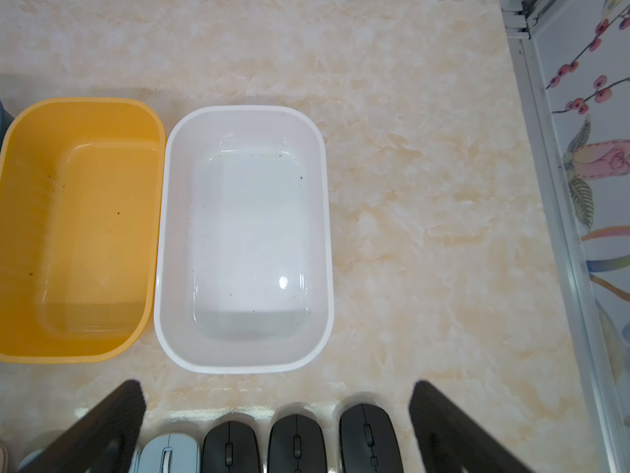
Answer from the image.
fingertip distance (the white box seen at (163, 218)) (centimetres) = 22
